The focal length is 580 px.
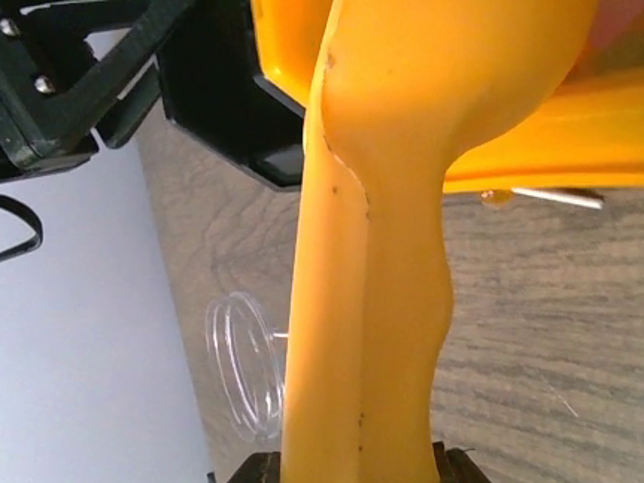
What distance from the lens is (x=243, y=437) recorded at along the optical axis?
0.572m

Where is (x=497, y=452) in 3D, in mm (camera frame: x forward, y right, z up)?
(230, 72, -86)

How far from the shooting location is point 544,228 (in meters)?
0.187

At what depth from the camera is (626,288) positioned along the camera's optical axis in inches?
6.45

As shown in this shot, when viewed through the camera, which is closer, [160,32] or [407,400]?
[407,400]

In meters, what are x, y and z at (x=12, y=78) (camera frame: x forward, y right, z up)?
(0.205, -0.105, 0.055)

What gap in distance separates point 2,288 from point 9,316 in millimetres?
35

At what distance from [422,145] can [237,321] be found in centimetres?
44.2

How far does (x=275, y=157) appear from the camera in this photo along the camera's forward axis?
26.7cm

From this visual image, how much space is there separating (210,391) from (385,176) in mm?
615

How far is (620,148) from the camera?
0.387ft

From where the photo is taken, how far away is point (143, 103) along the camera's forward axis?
0.889ft

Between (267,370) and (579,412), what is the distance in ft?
1.021

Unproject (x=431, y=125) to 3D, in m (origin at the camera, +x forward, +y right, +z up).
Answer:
(0.086, 0.016, 0.017)

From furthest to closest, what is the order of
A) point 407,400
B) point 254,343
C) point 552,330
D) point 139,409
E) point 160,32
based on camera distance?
point 139,409
point 254,343
point 160,32
point 552,330
point 407,400

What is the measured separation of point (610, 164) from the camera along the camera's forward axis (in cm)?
12.4

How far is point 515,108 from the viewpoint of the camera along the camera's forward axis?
0.094 meters

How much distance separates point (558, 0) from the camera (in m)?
0.090

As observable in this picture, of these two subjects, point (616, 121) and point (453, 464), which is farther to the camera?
point (616, 121)

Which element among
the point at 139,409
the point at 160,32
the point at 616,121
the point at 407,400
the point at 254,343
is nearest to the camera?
the point at 407,400

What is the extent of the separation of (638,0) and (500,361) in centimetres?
13.4

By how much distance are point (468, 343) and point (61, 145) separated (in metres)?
0.172

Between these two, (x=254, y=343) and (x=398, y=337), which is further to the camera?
(x=254, y=343)
